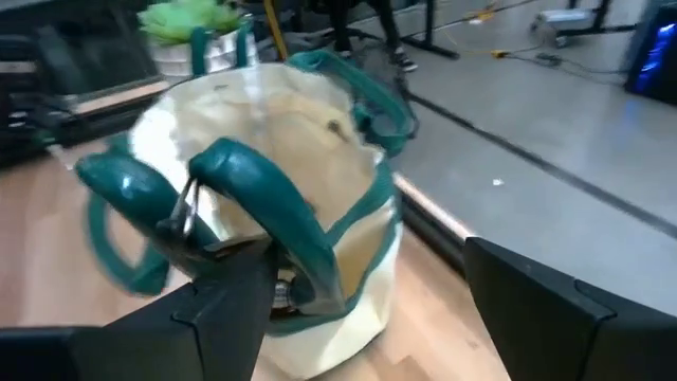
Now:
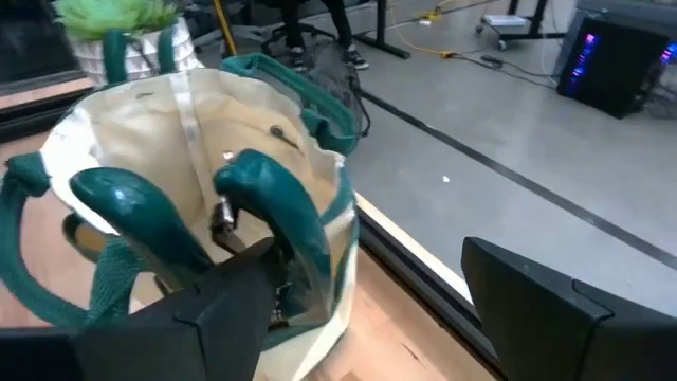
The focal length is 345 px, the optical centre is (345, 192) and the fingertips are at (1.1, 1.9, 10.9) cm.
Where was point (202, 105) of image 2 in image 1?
[270, 98]
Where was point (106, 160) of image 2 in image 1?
[185, 144]
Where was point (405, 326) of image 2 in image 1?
[464, 315]
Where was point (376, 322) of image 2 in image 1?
[432, 310]
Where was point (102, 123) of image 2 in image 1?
[183, 110]
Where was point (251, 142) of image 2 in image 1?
[313, 132]
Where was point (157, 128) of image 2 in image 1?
[229, 118]
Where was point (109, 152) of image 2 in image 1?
[188, 138]
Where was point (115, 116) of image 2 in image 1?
[195, 105]
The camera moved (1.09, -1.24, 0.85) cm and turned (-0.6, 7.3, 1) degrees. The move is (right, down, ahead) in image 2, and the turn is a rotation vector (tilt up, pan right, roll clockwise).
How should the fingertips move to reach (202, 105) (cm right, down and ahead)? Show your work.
Match in image 1: (270, 98)
Lens distortion: small
With the camera's turn undone = (270, 98) rotated by (0.6, -7.3, -1) degrees = (220, 92)
Disparity in x = 220 − 202 = 18 px
Pixels from centre = 220 − 345 = -125 px
Depth = (focal length × move right − pixels from centre × move ahead) / disparity = (345 × 1.09 − (-125) × 0.85) / 18 = (376.05 − (-106.25)) / 18 = 482.3 / 18 = 26.8 cm
Right of the camera = (x − centre x) × depth / focal length = (202 − 345) × 26.8 / 345 = -11.1 cm
Down from the camera = (y − centre y) × depth / focal length = (105 − 192) × 26.8 / 345 = -6.8 cm
From the fingertips = (right, down, depth) − fingertips = (-11.1, -6.8, 26.8) − (1.1, 1.9, 10.9) = (-12.2, -8.7, 15.9) cm
Would closing now pinch that exact spot? no
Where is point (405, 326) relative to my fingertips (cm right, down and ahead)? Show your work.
Match in image 1: (464, 315)
Lens distortion: small
With the camera's turn undone = (464, 315) rotated by (0.6, -7.3, -1) degrees = (418, 305)
Disparity in y = 305 − 326 = -21 px
Pixels from centre = 305 − 192 = 113 px
Depth = (focal length × move down − pixels from centre × move ahead) / disparity = (345 × (-1.24) − 113 × 0.85) / (-21) = (-427.8 − 96.05) / (-21) = -523.85 / (-21) = 24.9 cm
Right of the camera = (x − centre x) × depth / focal length = (405 − 345) × 24.9 / 345 = 4.3 cm
Down from the camera = (y − centre y) × depth / focal length = (326 − 192) × 24.9 / 345 = 9.7 cm
From the fingertips = (right, down, depth) − fingertips = (4.3, 9.7, 24.9) − (1.1, 1.9, 10.9) = (3.2, 7.8, 14.0) cm
Would closing now pinch that exact spot? no
